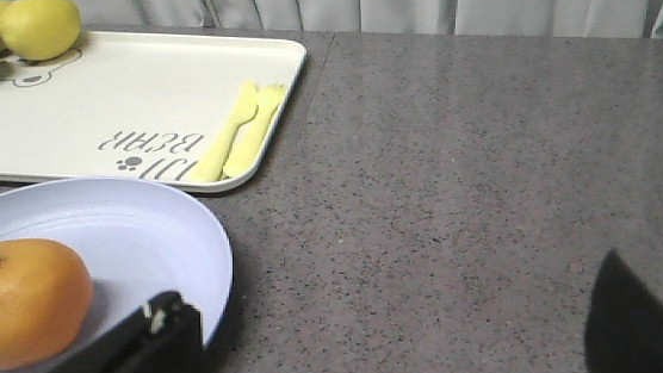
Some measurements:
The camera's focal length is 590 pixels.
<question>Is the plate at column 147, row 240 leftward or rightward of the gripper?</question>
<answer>Left</answer>
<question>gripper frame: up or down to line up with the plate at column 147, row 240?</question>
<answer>Down</answer>
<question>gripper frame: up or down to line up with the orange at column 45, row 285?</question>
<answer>Down</answer>
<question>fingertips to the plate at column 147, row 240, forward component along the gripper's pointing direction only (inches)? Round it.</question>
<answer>Roughly 10 inches</answer>
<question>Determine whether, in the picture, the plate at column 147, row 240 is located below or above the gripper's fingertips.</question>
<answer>Above</answer>
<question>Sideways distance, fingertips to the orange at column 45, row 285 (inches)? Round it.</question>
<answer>Left by 7 inches</answer>
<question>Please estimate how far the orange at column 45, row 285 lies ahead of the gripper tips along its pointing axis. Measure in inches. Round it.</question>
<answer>Roughly 7 inches</answer>
